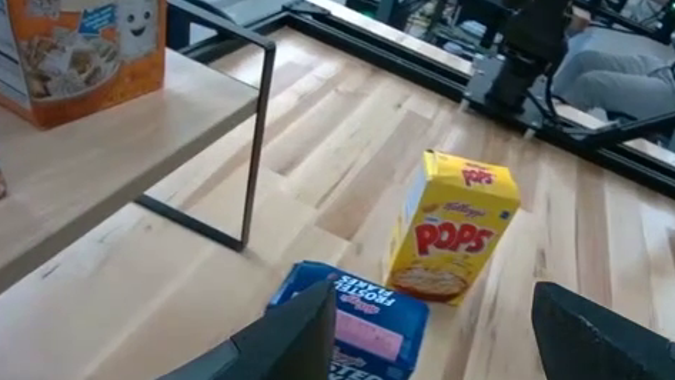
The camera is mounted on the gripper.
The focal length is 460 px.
the depth move for the blue cereal box at (x=381, y=320) to reach the yellow cereal box at (x=463, y=192), relative to the camera, is farther
As seen in the photo, from the gripper the yellow cereal box at (x=463, y=192) is off to the right.
The way the yellow cereal box at (x=463, y=192) must go, vertically in the frame, to land at the blue cereal box at (x=381, y=320) is down.
Best lateral move for the gripper to clear the blue cereal box at (x=381, y=320): right.
